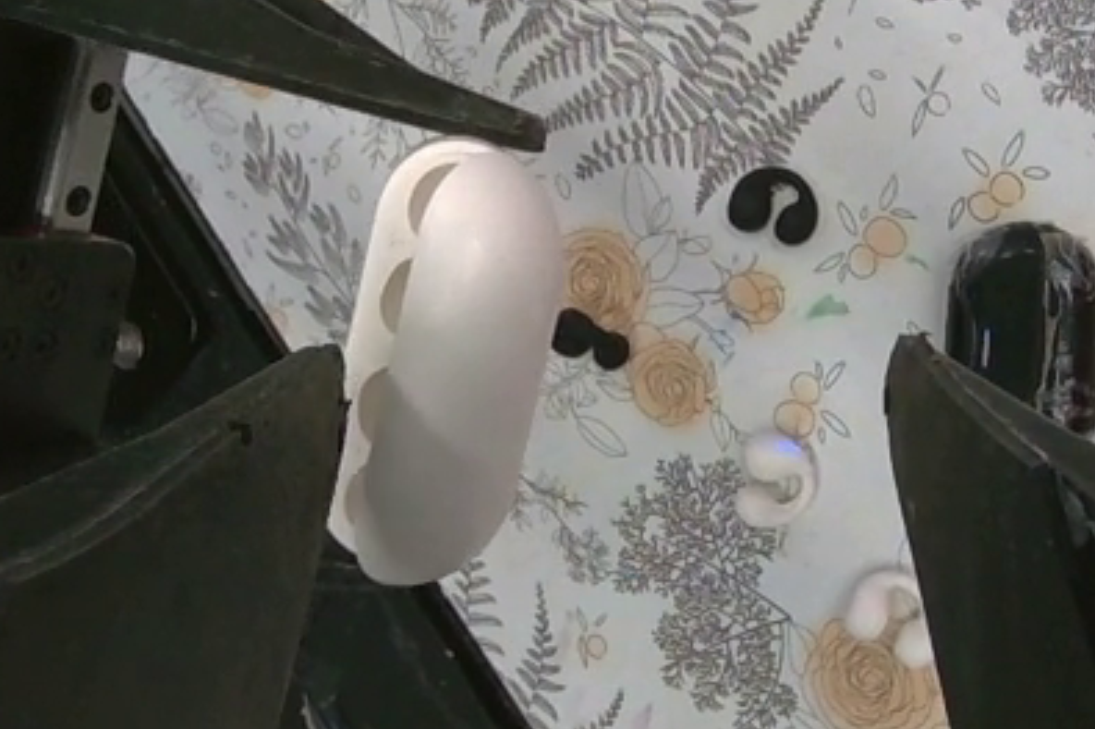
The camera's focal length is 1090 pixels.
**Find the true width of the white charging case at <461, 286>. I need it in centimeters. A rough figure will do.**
3 centimeters

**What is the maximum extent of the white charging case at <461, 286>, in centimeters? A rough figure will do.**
7 centimeters

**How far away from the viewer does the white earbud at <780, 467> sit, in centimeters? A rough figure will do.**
32 centimeters

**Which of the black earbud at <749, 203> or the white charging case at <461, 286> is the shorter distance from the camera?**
The white charging case

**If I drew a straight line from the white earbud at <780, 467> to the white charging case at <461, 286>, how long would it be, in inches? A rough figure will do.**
7 inches

